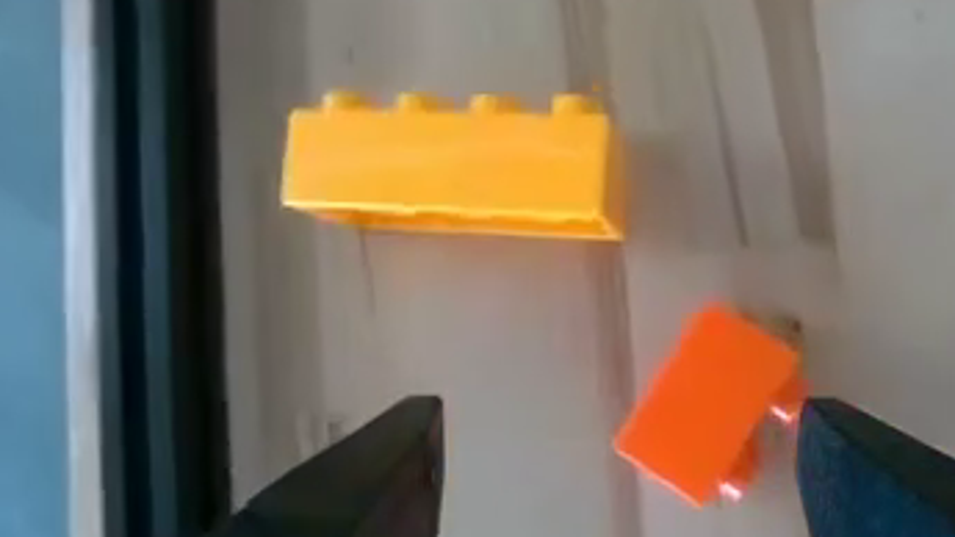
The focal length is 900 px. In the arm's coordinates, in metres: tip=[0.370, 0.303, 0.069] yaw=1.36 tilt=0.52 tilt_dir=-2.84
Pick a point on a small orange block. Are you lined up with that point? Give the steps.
Small orange block: at (729, 386)
Where the gripper would land: (689, 425)
Gap right in the image ≈ 0.007 m
Gap up in the image ≈ 0.007 m
Image right, in the arm's axes = (cos(yaw), sin(yaw)) = (cos(1.36), sin(1.36)) = (0.209, 0.978)
Image up, in the arm's axes = (-sin(yaw), cos(yaw)) = (-0.978, 0.209)
Move = gap right × image right + gap up × image up = 0.007 × (0.209, 0.978) + 0.007 × (-0.978, 0.209) = (-0.005, 0.008) m
Target = tip + move = (0.370, 0.303) + (-0.005, 0.008) = (0.365, 0.311) m
Distance to move = √((-0.005)² + 0.008²) = 0.009 m
Lined up (within 0.02 m)? 0.009 < 0.02, so yes
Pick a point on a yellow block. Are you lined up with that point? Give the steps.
Yellow block: at (422, 167)
Where the gripper would land: (689, 425)
Gap right in the image ≈ -0.049 m
Gap up in the image ≈ 0.048 m
Image right, in the arm's axes = (cos(yaw), sin(yaw)) = (cos(1.36), sin(1.36)) = (0.209, 0.978)
Image up, in the arm's axes = (-sin(yaw), cos(yaw)) = (-0.978, 0.209)
Move = gap right × image right + gap up × image up = -0.049 × (0.209, 0.978) + 0.048 × (-0.978, 0.209) = (-0.057, -0.038) m
Target = tip + move = (0.370, 0.303) + (-0.057, -0.038) = (0.313, 0.265) m
Distance to move = √((-0.057)² + (-0.038)²) = 0.069 m
Lined up (within 0.02 m)? 0.069 ≥ 0.02, so no
